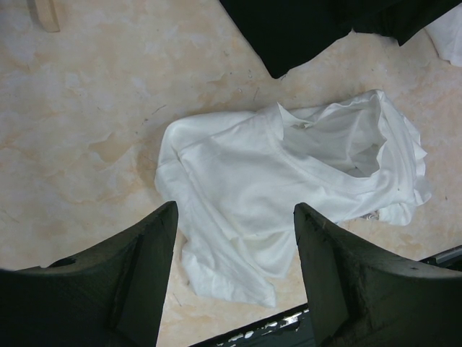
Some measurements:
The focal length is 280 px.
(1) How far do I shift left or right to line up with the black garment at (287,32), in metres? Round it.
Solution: 0.06 metres right
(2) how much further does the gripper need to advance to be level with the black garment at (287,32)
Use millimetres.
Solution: About 290 millimetres
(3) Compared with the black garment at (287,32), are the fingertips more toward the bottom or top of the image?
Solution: Bottom
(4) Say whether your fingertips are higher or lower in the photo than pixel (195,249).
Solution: Higher
